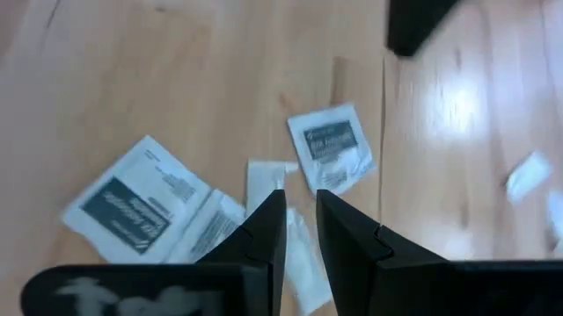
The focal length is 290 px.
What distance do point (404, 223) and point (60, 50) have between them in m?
0.230

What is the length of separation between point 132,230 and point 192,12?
13.1cm

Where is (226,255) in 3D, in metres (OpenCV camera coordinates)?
(-0.011, 0.021, 0.060)

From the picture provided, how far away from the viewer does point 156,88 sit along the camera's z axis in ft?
0.519

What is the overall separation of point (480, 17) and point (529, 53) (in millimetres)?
73

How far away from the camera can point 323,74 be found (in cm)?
20.1

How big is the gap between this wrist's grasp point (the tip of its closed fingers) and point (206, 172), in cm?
7.2

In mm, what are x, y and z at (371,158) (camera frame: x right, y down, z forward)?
(64, 1, 201)

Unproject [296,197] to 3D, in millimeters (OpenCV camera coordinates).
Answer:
(10, 25, 174)

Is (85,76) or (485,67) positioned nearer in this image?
(85,76)

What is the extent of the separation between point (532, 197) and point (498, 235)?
6.2cm

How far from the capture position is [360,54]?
217 mm

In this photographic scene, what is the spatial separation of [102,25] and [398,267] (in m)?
0.182

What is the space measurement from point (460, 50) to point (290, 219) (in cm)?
23.0

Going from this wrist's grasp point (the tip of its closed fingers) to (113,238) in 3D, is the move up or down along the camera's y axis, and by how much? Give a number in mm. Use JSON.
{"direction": "down", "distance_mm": 20}

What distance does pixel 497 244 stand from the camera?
0.227m

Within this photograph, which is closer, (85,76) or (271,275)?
(271,275)

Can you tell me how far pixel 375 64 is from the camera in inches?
8.69

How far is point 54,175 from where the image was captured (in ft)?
0.436

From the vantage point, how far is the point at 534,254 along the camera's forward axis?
24.1 centimetres

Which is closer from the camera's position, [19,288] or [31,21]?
[19,288]

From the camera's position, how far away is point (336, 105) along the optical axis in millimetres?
199

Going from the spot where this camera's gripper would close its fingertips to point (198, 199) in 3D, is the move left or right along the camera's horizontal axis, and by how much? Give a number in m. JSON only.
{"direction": "left", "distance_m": 0.055}

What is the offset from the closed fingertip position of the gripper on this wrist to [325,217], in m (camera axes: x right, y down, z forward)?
(0.004, 0.001, -0.017)

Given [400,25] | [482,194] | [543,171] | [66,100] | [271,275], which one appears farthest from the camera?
[543,171]

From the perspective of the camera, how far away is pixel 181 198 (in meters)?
0.150

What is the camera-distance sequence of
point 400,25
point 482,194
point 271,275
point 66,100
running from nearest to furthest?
1. point 271,275
2. point 400,25
3. point 66,100
4. point 482,194
